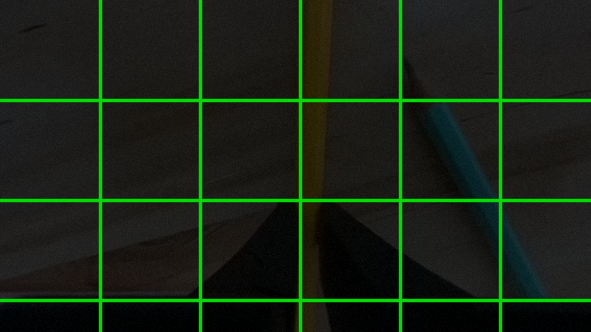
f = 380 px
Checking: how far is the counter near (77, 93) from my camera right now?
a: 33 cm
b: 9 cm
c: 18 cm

b

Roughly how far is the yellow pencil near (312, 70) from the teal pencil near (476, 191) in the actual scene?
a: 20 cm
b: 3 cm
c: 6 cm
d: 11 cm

c

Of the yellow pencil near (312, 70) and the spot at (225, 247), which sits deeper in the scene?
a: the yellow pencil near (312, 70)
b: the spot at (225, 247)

b

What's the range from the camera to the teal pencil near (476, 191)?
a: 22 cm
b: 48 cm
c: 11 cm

c

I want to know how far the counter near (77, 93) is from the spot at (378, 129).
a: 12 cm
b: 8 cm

b

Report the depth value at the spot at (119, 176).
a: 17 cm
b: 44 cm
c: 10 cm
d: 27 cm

c

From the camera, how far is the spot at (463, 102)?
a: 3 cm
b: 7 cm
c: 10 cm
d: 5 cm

c

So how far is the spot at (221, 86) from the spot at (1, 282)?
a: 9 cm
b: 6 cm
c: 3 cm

a

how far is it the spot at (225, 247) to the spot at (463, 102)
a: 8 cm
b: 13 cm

a

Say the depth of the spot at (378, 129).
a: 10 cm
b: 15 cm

a

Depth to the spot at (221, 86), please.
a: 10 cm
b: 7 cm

a

